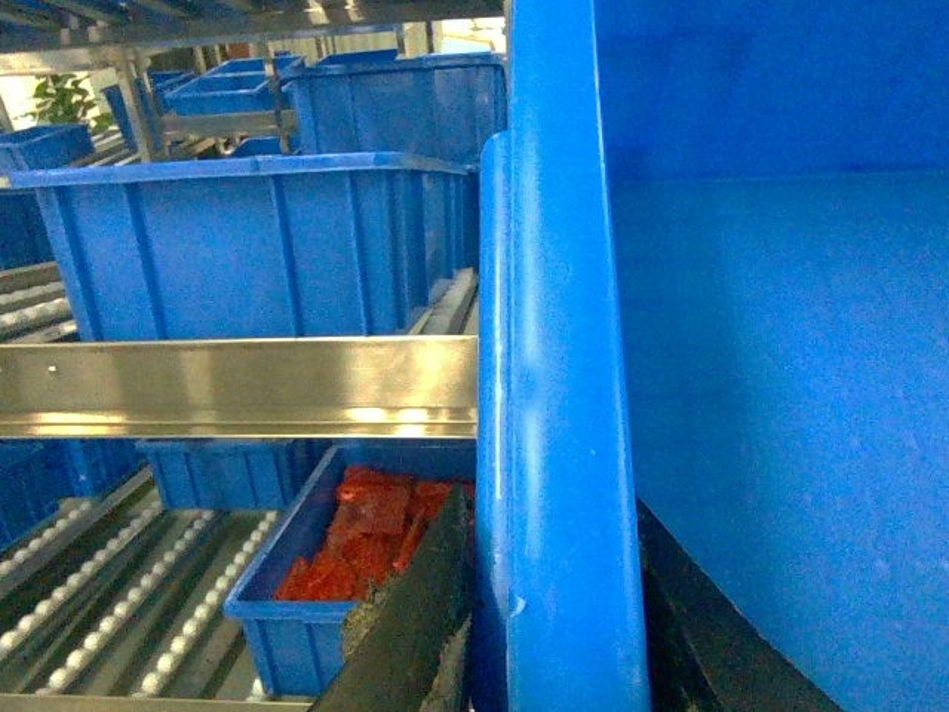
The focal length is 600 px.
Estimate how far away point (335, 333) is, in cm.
57.0
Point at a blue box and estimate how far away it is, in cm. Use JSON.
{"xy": [272, 245], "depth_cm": 53.3}
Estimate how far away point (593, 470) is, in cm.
7.3
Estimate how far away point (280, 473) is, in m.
1.18
